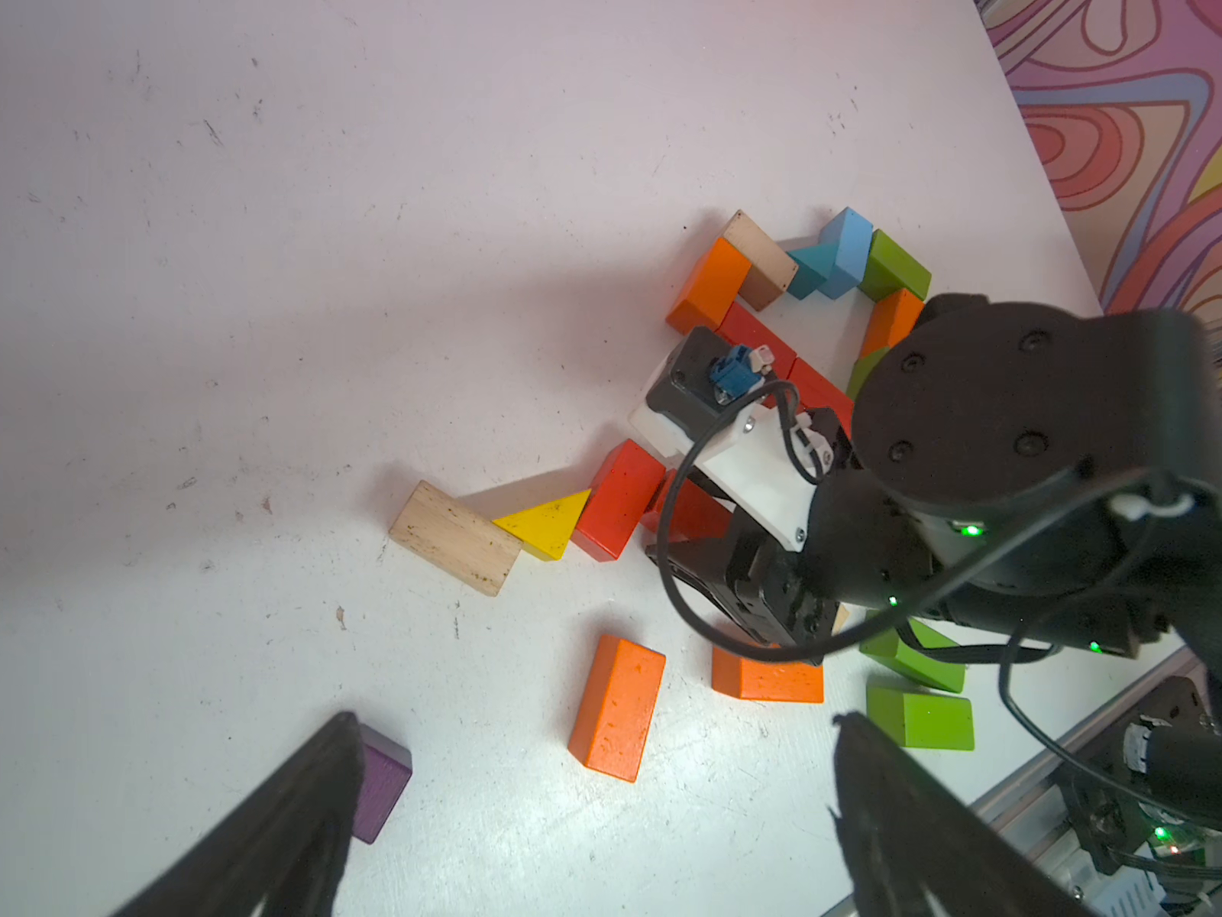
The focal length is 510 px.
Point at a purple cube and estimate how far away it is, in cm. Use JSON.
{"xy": [388, 759], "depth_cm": 22.4}
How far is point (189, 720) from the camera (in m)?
0.224
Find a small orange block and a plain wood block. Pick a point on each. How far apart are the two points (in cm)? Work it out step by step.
Small orange block: pixel (612, 724), depth ≈ 25.9 cm
Plain wood block: pixel (439, 529), depth ≈ 24.8 cm
Offset across the image ≈ 12.6 cm
Depth offset = 25.9 - 24.8 = 1.1 cm
Straight-line distance = √(offset across the image² + depth offset²) = √(12.6² + 1.1²) = 12.6 cm
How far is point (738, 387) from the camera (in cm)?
21.1
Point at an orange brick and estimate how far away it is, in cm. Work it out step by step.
Location: (892, 319)
Edges: (878, 349), (907, 290)
Apparent size = √((907 - 878)² + (349 - 290)²) = 66 px
Actual size ≈ 5.4 cm
Depth = focal length · actual size / apparent size = 510 · 5.4 / 66 = 41.7 cm
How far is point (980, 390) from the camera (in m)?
0.138
